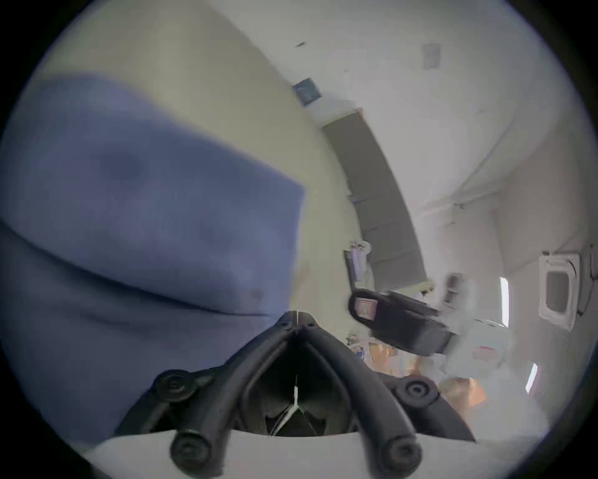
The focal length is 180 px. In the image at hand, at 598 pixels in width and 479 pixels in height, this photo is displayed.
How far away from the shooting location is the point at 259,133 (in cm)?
25.2

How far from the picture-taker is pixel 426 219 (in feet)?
11.98

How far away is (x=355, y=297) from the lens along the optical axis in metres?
0.16

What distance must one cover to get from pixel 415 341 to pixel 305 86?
1202 mm

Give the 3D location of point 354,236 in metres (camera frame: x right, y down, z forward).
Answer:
(0.234, -0.016, 0.730)

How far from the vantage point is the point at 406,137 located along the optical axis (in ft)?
4.30

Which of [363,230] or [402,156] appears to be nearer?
[363,230]

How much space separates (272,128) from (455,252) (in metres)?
4.90

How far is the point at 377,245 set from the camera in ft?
2.66

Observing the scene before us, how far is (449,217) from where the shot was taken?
3.46 m

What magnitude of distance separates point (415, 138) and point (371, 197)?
1219 mm

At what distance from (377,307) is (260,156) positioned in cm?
24.4

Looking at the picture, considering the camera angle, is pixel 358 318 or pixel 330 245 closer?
pixel 358 318

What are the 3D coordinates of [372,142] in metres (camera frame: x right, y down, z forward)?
(0.433, -0.579, 0.884)

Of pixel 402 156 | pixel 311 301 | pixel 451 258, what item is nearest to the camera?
pixel 311 301

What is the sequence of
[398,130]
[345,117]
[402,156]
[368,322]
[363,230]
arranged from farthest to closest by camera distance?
[402,156] > [398,130] > [345,117] > [363,230] > [368,322]

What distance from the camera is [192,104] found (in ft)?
0.43

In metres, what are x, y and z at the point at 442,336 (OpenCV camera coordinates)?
(0.125, 0.084, 0.106)

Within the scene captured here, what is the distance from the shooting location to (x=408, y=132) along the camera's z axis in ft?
4.11

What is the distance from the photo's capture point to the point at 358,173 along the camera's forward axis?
89.1 centimetres

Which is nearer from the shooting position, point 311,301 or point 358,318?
point 358,318

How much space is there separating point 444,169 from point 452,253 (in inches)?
97.15

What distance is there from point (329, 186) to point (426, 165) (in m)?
2.19
